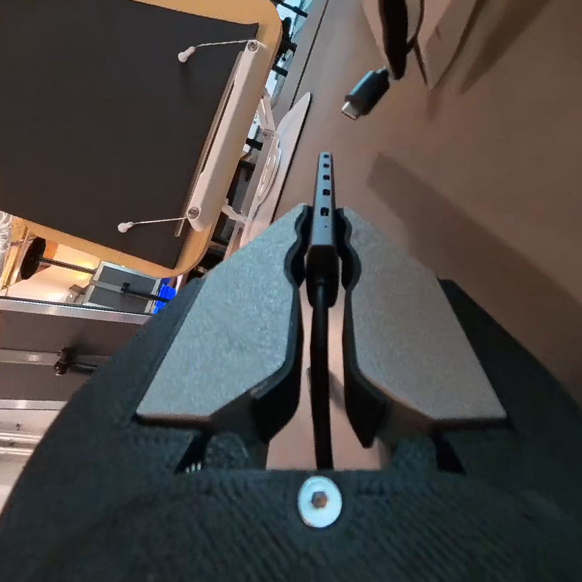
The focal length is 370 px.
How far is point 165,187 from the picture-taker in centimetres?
40.8

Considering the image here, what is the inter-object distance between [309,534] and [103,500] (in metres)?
0.03

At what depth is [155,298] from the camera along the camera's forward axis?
6.807 feet

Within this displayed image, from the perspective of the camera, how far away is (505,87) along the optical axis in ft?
0.45

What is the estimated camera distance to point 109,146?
1.400 ft

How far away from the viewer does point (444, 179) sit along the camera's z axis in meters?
0.16

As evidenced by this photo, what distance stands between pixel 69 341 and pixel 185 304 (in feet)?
2.89

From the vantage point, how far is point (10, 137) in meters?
0.47

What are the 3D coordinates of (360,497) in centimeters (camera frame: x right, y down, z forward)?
(1.0, 2.7, 5.4)

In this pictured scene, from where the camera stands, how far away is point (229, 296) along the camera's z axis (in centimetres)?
9.3

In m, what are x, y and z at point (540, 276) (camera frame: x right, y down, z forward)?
(0.078, -0.005, 0.109)

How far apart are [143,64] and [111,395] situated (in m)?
0.47

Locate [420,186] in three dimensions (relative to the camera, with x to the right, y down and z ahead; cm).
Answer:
(6.7, -5.5, 18.0)

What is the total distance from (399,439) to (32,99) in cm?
58.6

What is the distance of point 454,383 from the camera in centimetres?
7.0

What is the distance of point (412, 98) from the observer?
209mm
